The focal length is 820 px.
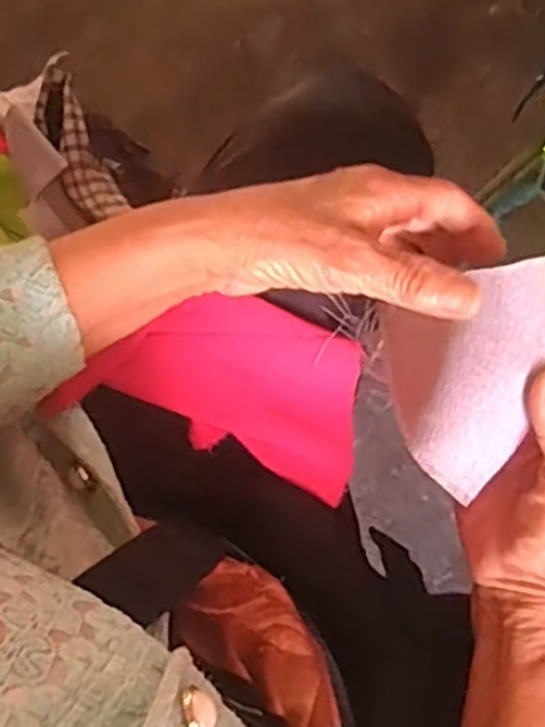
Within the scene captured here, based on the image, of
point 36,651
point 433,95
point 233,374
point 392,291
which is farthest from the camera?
point 433,95

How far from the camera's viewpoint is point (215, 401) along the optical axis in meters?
0.43

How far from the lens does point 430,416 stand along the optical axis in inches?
15.32

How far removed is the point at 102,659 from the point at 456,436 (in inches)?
7.48

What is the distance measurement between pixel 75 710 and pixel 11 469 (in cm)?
17.1

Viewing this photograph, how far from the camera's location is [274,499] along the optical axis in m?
0.48

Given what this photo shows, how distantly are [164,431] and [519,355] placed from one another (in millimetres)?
196

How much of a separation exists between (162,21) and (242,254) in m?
0.68

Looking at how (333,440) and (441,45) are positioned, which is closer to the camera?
(333,440)

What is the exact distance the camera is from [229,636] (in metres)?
0.36

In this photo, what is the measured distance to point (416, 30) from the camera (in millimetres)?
929

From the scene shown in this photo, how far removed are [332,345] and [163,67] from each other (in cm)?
59.7

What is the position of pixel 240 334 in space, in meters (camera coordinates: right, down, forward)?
(-0.017, -0.016, 0.428)

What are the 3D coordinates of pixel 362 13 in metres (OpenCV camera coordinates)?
(0.102, -0.401, 0.928)

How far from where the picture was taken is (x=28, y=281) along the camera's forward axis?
331 millimetres

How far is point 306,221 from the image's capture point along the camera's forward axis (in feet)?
1.12

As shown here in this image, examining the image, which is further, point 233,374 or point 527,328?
point 233,374

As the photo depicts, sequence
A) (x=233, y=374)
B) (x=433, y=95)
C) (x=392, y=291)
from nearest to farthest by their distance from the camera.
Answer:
(x=392, y=291) < (x=233, y=374) < (x=433, y=95)

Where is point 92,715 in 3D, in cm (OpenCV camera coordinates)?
(-5.3, 10.4, 24.7)

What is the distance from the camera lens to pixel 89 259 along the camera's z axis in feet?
1.10

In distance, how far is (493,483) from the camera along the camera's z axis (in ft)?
1.34

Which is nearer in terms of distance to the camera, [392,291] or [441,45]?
[392,291]

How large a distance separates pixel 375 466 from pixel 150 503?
42.2 centimetres
